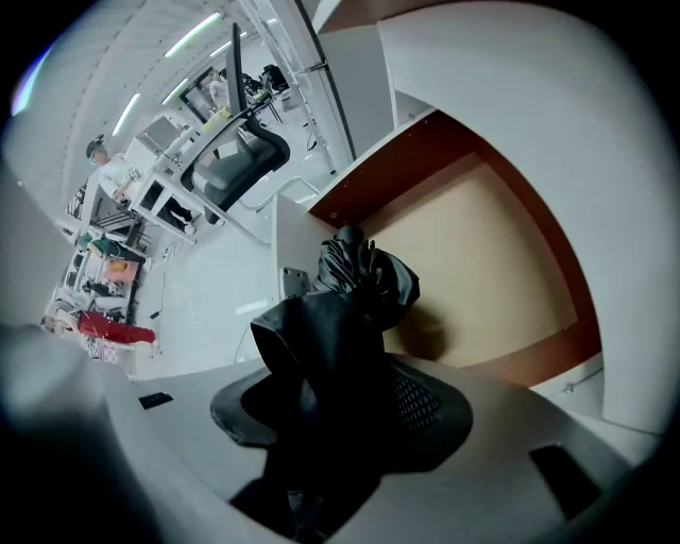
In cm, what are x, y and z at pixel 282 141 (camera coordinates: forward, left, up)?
(55.4, 25.4, 56.8)

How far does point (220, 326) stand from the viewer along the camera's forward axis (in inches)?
36.34

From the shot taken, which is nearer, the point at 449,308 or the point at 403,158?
the point at 449,308

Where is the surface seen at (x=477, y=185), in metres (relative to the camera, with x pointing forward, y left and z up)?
(0.166, -0.191, 0.122)

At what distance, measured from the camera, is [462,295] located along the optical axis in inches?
6.34

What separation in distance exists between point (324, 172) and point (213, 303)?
4.320 ft

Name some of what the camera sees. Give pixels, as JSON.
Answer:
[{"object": "folded black umbrella", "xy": [356, 282]}]

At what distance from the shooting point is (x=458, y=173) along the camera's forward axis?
18.8 cm

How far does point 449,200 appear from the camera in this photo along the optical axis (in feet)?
0.629

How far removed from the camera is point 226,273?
3.468 feet

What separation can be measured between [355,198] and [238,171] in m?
0.674

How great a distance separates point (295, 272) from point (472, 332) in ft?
0.707

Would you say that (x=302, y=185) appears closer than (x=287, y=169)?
Yes

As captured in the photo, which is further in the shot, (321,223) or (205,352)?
(205,352)

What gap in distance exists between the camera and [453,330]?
15.9cm

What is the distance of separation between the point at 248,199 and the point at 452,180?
157.5 cm

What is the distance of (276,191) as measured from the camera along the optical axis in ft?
3.732

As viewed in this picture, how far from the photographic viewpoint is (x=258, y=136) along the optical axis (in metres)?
0.479
